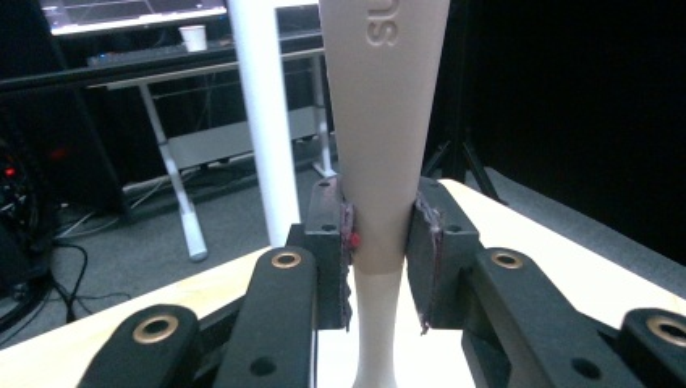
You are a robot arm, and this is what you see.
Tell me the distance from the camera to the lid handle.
This photo doesn't show any lid handle.
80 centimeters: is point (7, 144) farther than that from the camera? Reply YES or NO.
YES
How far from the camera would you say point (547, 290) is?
Relative to the camera, point (547, 290) sits at a depth of 6.3 centimeters.
